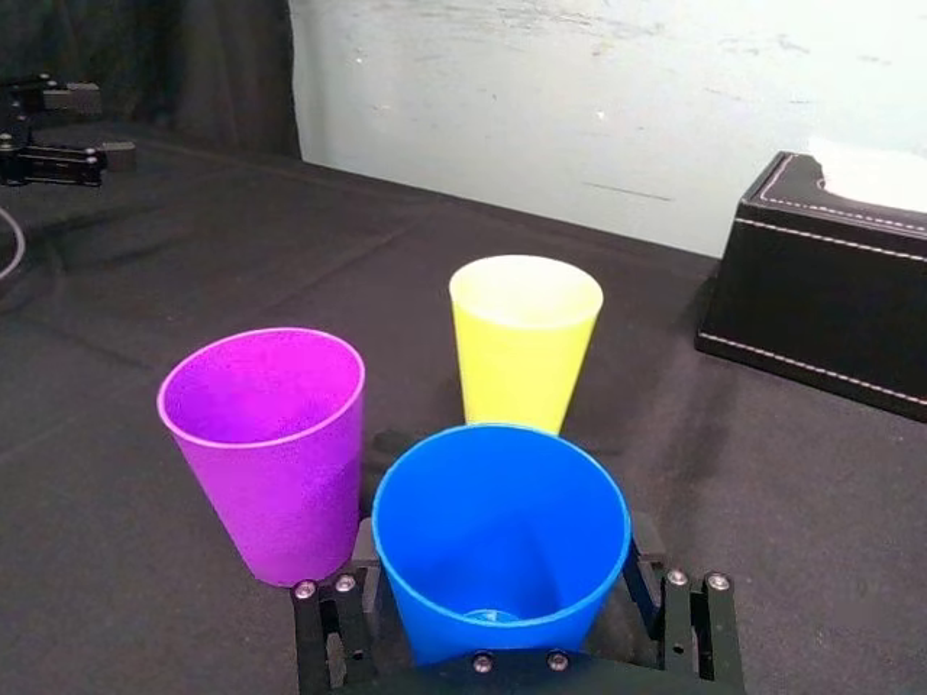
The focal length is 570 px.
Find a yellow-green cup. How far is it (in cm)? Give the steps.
Location: (525, 340)
Edge pixels: (455, 334), (586, 349)
Size in the image = √((586 - 455)² + (349 - 334)²) = 132 px
True size ≈ 5.4 cm
Distance from the camera = focal length × true size / size in the image = 570 × 5.4 / 132 = 23.3 cm
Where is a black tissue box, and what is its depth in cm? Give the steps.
Location: (833, 290)
Edge pixels: (808, 384), (867, 202)
Size in the image = √((867 - 808)² + (384 - 202)²) = 191 px
True size ≈ 10.1 cm
Distance from the camera = focal length × true size / size in the image = 570 × 10.1 / 191 = 30.1 cm
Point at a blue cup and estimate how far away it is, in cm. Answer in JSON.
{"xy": [500, 556], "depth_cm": 18.7}
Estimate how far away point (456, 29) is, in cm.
76.5
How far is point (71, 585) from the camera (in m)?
0.210
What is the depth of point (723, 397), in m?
0.315
